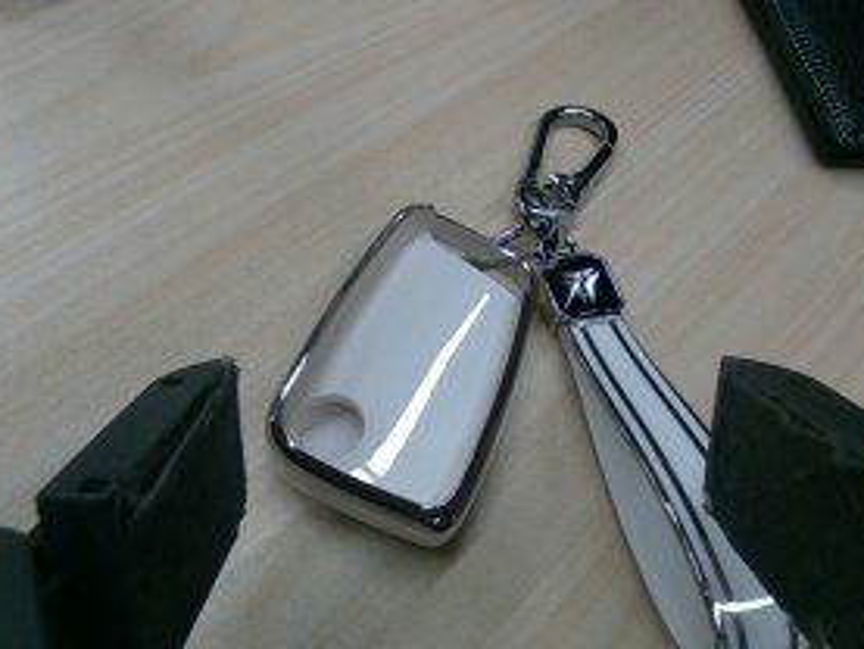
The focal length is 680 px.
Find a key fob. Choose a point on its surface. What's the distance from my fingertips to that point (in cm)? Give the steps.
Where the fingertips would meet: pixel (482, 394), depth ≈ 11.4 cm
Key fob: pixel (385, 416), depth ≈ 12.5 cm
Forward = object depth − fingertip depth = 12.5 − 11.4 = 1.1 cm
Right of the fingertips ≈ -1.7 cm
Down from the fingertips ≈ 0.5 cm
Distance = √(forward² + right² + down²) = √(1.1² + (-1.7)² + 0.5²) = 2.1 cm
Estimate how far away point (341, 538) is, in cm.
12.5
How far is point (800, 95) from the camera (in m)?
0.197
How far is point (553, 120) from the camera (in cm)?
18.6
